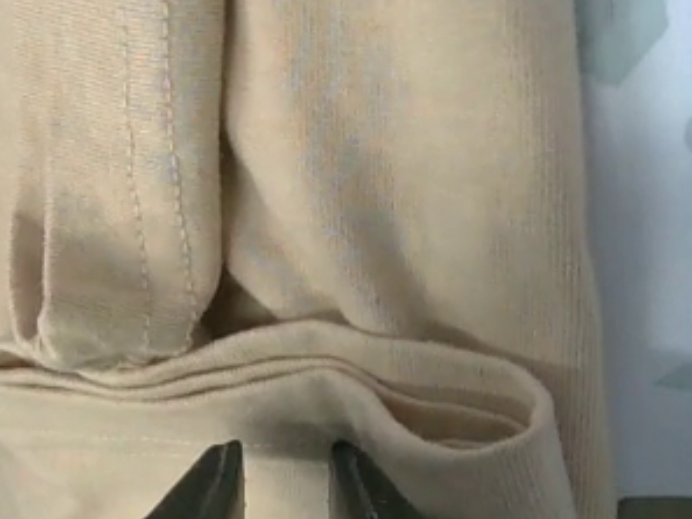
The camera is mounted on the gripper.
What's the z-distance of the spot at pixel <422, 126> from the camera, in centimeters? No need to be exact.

12 cm.

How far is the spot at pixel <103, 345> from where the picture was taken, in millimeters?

155 mm.

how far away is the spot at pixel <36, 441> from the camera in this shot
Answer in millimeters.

191 mm.

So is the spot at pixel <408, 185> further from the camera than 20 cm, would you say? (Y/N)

N.

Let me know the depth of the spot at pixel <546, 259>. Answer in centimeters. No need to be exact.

11 cm.

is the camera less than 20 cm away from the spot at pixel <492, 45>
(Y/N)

Y.

